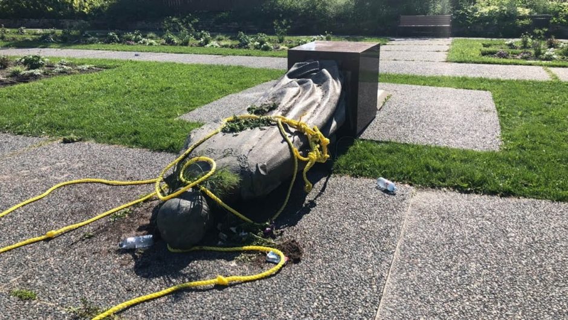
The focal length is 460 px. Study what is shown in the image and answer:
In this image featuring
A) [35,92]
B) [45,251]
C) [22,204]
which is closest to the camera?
[45,251]

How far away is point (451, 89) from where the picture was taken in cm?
871

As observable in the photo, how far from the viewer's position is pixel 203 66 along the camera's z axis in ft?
38.3

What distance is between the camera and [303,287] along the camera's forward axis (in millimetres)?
3047

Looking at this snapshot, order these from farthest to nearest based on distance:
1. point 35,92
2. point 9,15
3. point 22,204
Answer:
point 9,15 > point 35,92 > point 22,204

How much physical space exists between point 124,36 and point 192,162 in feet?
55.0

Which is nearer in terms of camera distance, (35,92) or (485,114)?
(485,114)

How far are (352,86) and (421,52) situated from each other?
9.04 meters

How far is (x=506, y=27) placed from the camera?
17828 mm

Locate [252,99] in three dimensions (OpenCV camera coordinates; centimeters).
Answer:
(-53, -103, 784)

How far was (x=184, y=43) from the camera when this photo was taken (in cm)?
1720

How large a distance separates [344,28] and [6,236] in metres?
18.2

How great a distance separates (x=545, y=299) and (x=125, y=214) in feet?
10.9

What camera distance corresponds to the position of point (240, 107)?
24.6ft

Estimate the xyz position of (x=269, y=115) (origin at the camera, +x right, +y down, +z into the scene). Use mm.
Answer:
(-143, -428, 4414)

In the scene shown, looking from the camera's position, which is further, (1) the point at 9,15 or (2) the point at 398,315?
(1) the point at 9,15

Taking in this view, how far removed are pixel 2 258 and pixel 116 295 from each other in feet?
3.84

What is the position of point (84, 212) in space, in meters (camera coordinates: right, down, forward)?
(-1.83, 0.48, 4.20)

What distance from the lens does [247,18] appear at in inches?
875

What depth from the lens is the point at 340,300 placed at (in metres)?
2.89

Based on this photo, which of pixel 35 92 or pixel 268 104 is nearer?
pixel 268 104

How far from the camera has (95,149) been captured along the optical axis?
19.2ft

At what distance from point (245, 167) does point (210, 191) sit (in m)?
0.33
